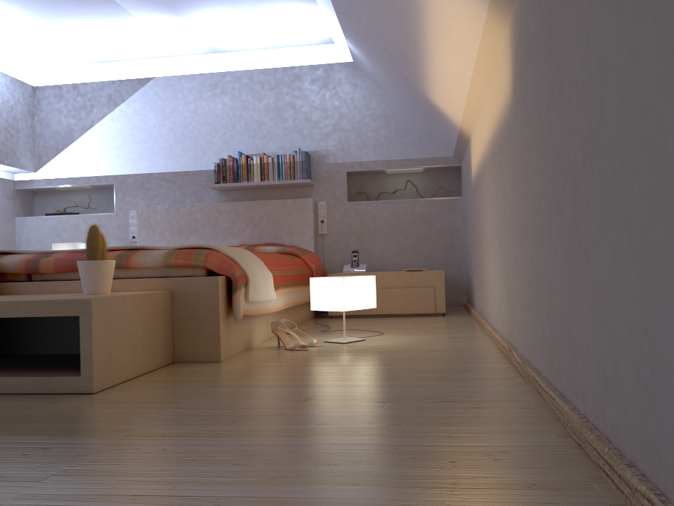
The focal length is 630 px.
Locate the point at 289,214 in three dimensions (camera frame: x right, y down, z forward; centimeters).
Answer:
(-42, -34, 559)

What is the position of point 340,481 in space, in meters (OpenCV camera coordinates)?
(0.01, 0.41, 1.13)

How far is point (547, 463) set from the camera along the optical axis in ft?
3.90

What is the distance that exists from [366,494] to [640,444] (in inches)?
17.4

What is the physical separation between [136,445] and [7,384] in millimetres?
916

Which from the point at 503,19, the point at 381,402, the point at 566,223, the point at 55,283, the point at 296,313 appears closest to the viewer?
the point at 566,223

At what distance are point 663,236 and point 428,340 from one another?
7.71 feet

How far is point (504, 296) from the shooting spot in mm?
2701

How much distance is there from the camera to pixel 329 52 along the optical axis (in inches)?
223

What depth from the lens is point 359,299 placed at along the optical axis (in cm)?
316

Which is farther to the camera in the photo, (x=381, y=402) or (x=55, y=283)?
(x=55, y=283)

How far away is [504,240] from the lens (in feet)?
8.56

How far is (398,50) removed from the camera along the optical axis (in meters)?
3.95

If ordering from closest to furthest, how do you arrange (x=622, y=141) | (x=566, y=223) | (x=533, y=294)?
(x=622, y=141) < (x=566, y=223) < (x=533, y=294)

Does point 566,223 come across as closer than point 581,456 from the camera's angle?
No

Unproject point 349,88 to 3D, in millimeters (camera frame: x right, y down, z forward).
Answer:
(108, -1466, 5640)

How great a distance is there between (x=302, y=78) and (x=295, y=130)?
1.55ft

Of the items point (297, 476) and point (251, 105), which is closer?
point (297, 476)

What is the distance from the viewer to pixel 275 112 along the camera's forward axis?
5.74 meters

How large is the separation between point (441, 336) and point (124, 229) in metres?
3.71

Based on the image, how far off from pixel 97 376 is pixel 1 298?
627 millimetres

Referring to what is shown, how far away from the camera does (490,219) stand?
316cm

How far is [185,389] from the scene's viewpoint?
2059mm
